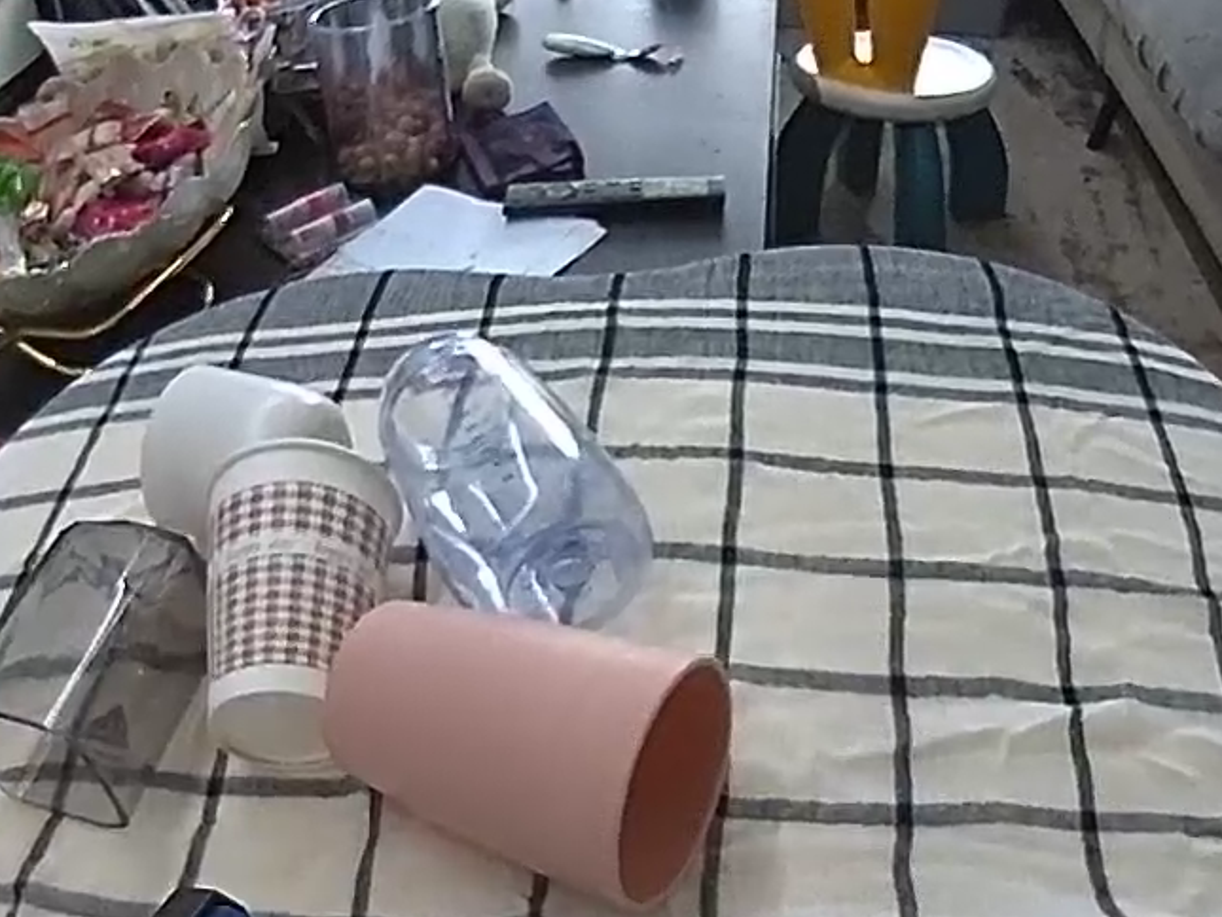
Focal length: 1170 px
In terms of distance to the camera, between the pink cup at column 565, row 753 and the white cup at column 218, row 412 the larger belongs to the white cup.
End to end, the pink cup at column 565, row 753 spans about 5 in.
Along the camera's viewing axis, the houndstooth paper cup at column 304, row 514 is 14 in out.
